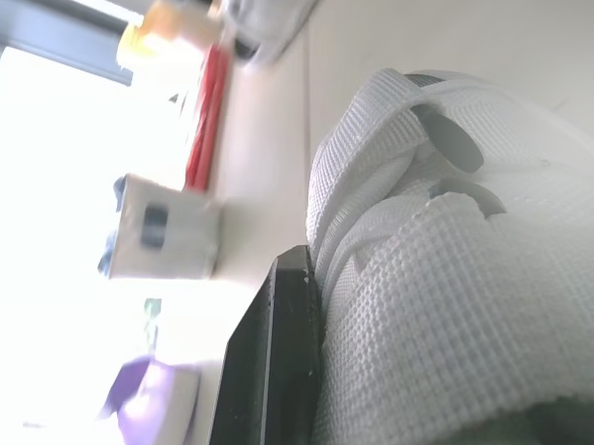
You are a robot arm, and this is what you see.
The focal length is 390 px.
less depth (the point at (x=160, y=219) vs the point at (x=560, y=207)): The point at (x=560, y=207).
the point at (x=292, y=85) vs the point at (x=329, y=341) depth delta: 219 millimeters.
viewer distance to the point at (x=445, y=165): 71 millimeters.
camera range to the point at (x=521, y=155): 71 millimeters.
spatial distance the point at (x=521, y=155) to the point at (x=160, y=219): 296 millimeters.
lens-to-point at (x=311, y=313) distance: 65 millimeters.
